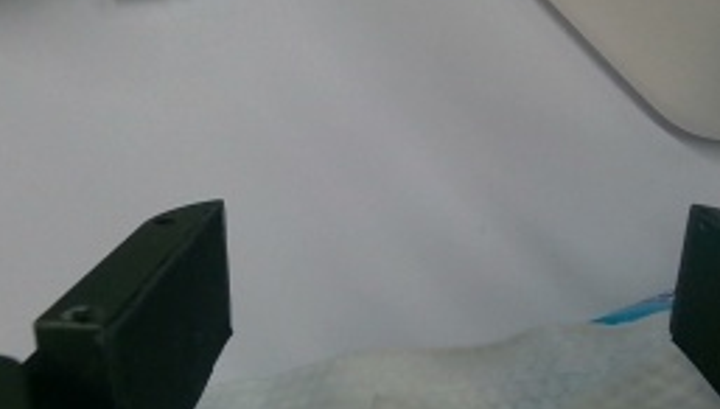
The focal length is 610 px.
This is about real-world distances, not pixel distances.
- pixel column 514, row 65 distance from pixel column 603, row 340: 16.5 cm
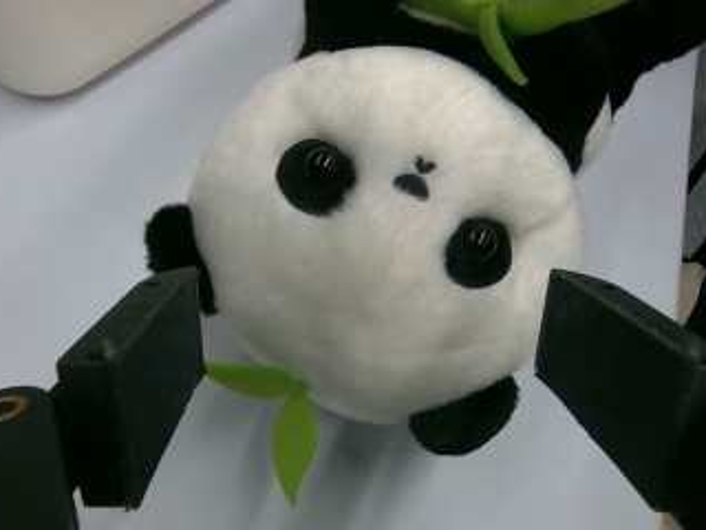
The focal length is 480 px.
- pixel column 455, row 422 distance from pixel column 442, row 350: 3.4 cm
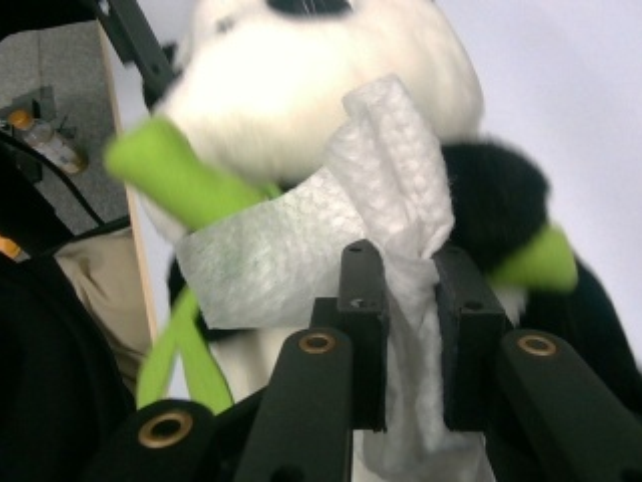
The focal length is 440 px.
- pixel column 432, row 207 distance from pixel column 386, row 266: 1.8 cm
